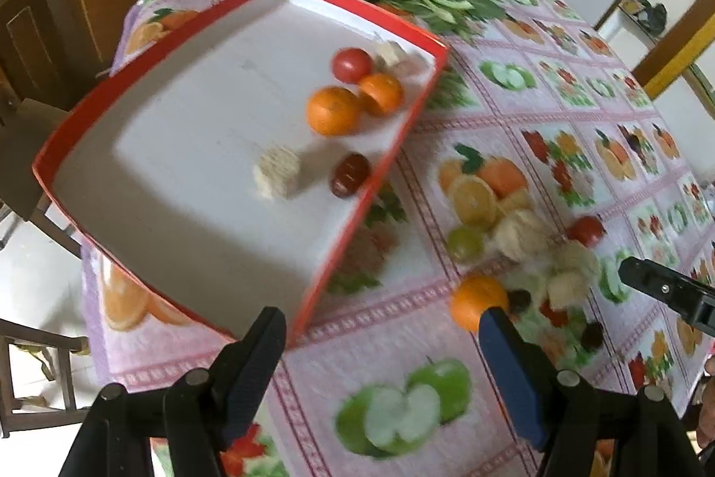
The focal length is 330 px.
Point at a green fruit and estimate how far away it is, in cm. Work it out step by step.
Pixel: (464, 243)
Endpoints: (460, 263), (469, 226)
Size in pixels = sqrt((469 - 460)^2 + (263 - 226)^2) = 38 px
Actual size ≈ 2.4 cm
Distance = focal length * actual size / size in pixels = 330 * 2.4 / 38 = 20.8 cm
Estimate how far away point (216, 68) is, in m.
0.212
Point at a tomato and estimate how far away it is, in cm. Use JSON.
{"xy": [351, 64], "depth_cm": 22.0}
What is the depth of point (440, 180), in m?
0.235
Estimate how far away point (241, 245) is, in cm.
16.7
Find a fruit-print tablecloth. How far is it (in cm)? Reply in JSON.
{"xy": [439, 470], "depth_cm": 14.9}
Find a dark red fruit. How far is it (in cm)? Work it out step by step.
Pixel: (351, 175)
Endpoints: (335, 195), (364, 156)
Size in pixels = sqrt((364 - 335)^2 + (195 - 156)^2) = 49 px
Actual size ≈ 3.0 cm
Distance = focal length * actual size / size in pixels = 330 * 3.0 / 49 = 20.2 cm
